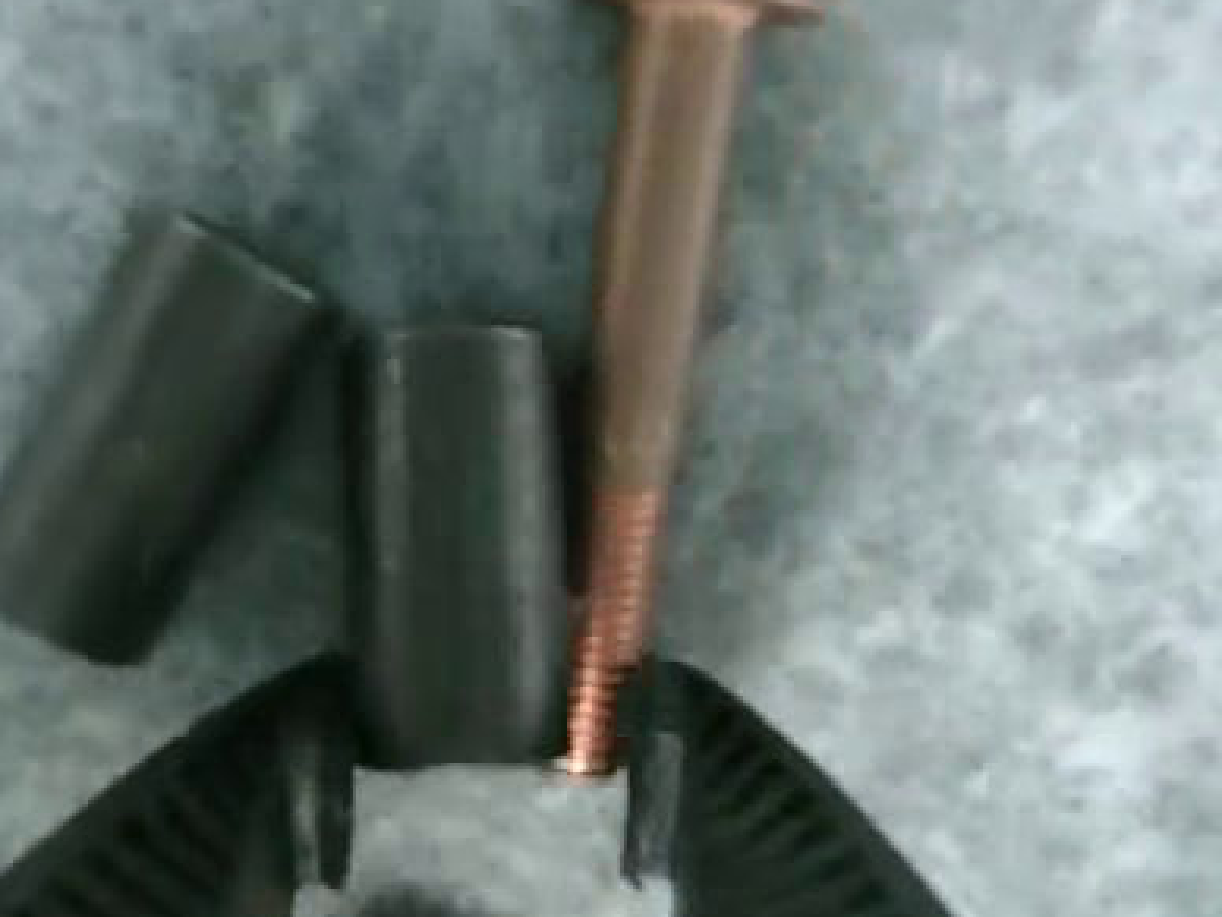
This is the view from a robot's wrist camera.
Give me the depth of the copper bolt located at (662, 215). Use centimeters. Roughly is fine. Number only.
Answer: 11
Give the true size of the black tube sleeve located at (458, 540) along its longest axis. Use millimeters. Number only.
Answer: 33
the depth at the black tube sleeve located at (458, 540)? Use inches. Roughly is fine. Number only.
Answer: 4
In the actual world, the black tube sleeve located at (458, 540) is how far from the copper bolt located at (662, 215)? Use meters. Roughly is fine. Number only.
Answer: 0.03
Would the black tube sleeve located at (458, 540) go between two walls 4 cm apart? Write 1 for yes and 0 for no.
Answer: 1
